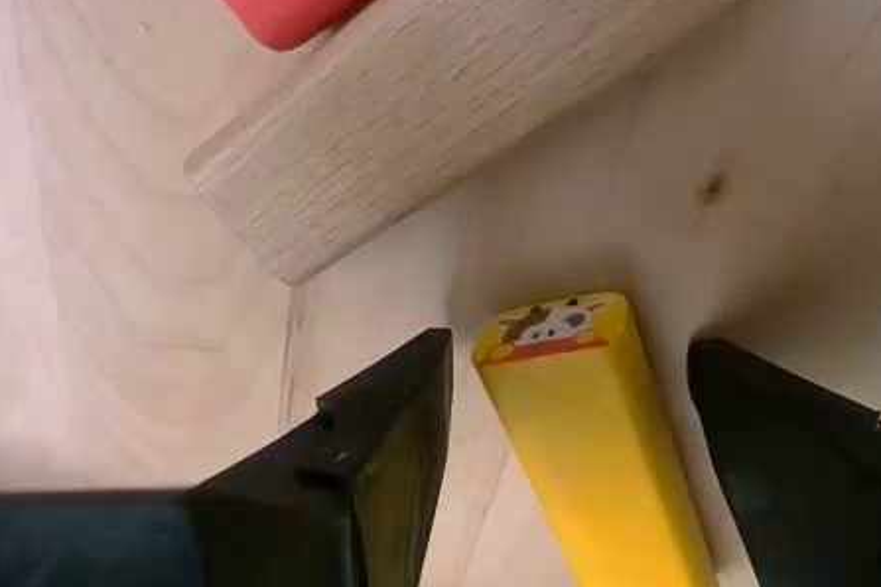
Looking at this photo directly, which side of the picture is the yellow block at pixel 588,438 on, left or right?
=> right
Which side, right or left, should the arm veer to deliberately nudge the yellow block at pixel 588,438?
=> right
